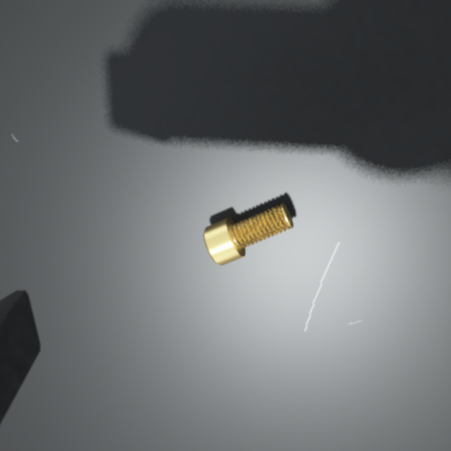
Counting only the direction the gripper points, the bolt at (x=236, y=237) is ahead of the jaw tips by 96 mm.
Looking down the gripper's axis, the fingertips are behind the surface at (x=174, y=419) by 93 mm.
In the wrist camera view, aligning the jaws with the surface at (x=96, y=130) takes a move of 73 mm left and 9 mm up.
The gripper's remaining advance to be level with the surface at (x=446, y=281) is 91 mm.
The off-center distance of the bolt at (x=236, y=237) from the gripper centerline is 8 mm left.
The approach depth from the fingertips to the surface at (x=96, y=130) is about 130 mm.
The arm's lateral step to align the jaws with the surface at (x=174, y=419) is 40 mm left.
